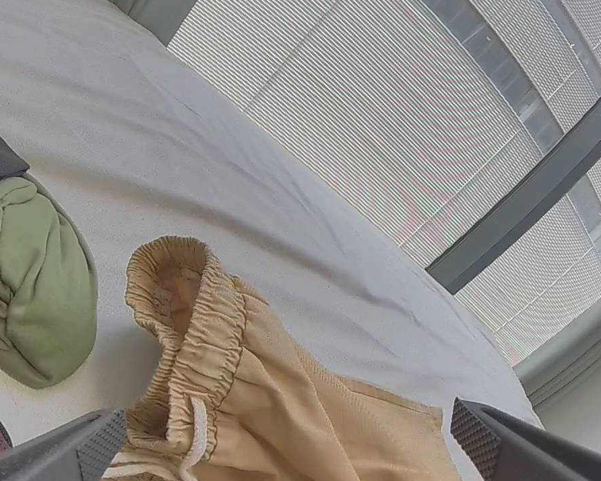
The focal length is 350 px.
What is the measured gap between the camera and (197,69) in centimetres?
106.0

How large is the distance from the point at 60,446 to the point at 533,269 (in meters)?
1.717

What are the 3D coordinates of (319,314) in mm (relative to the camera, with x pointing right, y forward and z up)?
(24, 438, -93)

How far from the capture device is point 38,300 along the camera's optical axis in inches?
6.17

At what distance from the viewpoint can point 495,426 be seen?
7.3 centimetres

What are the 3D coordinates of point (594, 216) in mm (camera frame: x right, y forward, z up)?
(1306, 1286, 102)

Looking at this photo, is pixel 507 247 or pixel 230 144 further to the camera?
pixel 507 247

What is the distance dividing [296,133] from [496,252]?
2.948 feet

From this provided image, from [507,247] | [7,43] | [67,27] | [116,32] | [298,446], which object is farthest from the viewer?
[507,247]

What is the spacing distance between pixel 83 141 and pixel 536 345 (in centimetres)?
205.6

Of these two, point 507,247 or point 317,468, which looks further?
point 507,247

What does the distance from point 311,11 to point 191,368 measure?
3.797ft

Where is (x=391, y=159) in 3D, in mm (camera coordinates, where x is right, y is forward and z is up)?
(335, 1246, 293)

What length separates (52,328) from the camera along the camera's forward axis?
16.0 cm

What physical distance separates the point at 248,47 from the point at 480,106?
843 millimetres

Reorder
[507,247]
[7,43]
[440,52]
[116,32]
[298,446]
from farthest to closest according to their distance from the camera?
[507,247]
[440,52]
[116,32]
[7,43]
[298,446]

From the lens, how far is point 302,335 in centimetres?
38.0

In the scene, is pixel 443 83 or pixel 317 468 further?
pixel 443 83

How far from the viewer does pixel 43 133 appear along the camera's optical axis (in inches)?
11.00

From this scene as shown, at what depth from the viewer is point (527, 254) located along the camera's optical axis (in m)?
1.349

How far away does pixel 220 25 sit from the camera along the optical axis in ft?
3.286

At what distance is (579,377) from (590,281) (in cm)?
53.9

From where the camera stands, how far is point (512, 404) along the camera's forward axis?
2.793 ft
